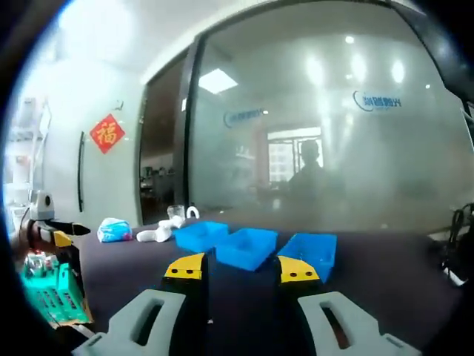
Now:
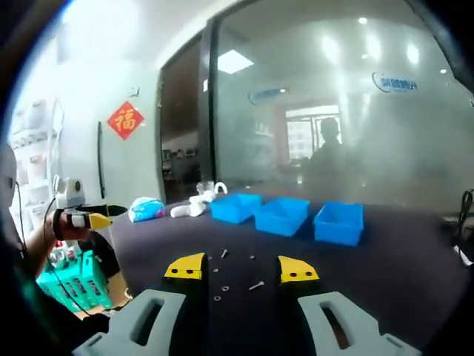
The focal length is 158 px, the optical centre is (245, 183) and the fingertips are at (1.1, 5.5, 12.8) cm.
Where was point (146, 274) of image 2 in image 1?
[111, 298]
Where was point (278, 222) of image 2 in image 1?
[241, 254]
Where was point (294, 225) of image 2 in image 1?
[258, 259]
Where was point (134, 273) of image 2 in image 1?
[99, 296]
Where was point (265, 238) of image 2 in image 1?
[226, 272]
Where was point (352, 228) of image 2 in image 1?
[322, 264]
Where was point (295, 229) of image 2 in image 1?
[258, 263]
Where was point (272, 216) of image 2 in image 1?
[234, 248]
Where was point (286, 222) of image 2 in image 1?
[250, 254]
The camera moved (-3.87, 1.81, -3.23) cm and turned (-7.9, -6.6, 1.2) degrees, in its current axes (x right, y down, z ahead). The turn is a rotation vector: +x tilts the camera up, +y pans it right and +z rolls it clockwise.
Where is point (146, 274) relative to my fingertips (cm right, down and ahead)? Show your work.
Same point in image 1: (111, 298)
Lens distortion: too large to triangulate
Estimated depth ≈ 21.4 cm
Right of the camera ≈ -18.6 cm
Down from the camera ≈ 17.2 cm
Offset = (right, down, depth) − fingertips = (-18.6, 17.2, 21.4) − (1.1, 5.5, 12.8) = (-19.7, 11.7, 8.6) cm
Is that point where the fingertips would close? no
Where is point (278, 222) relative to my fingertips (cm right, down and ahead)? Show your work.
Same point in image 1: (241, 254)
Lens distortion: too large to triangulate
Estimated depth ≈ 37.3 cm
Right of the camera ≈ 8.2 cm
Down from the camera ≈ 9.6 cm
Offset = (right, down, depth) − fingertips = (8.2, 9.6, 37.3) − (1.1, 5.5, 12.8) = (7.1, 4.1, 24.5) cm
Is that point where the fingertips would close? no
